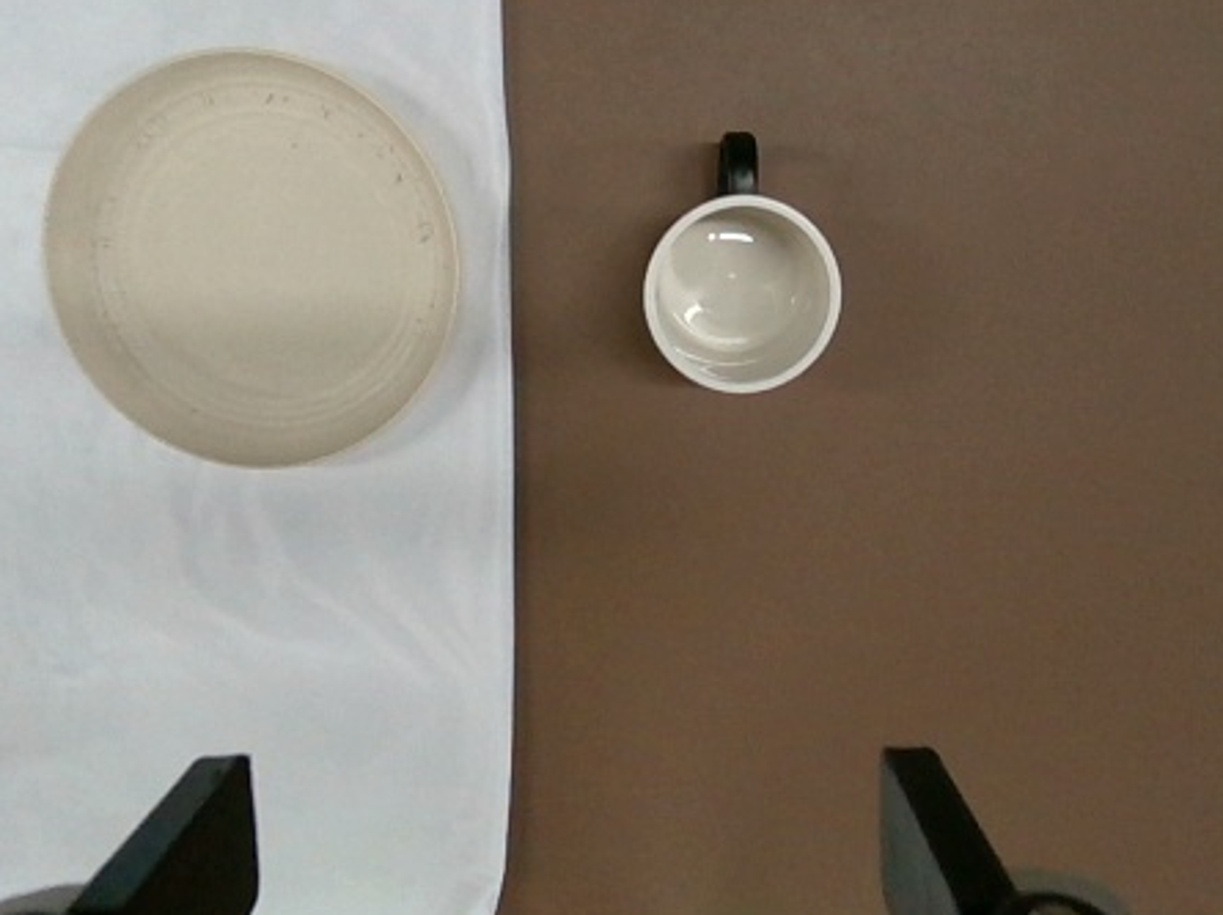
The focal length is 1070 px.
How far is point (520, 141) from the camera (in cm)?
58.2
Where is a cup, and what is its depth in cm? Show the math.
Pixel: (746, 276)
Edges: (691, 376), (796, 208)
Apparent size = √((796 - 691)² + (376 - 208)²) = 198 px
Actual size ≈ 10.8 cm
Distance from the camera = focal length × actual size / apparent size = 1070 × 10.8 / 198 = 58.4 cm
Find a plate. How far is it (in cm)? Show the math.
Pixel: (251, 229)
Edges: (251, 50), (251, 465)
Apparent size = 465 - 50 = 415 px
Actual size ≈ 22.7 cm
Distance from the camera = focal length × actual size / apparent size = 1070 × 22.7 / 415 = 58.5 cm
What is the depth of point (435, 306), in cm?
58.9
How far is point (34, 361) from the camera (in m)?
0.605
